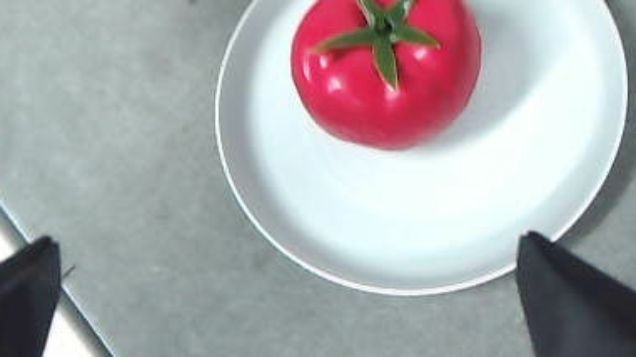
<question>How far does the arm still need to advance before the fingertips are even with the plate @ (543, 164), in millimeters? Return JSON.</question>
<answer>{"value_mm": 185}</answer>
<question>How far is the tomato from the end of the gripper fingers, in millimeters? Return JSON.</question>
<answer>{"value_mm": 183}</answer>
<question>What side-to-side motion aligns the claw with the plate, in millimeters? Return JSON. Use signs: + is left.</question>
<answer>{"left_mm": -109}</answer>
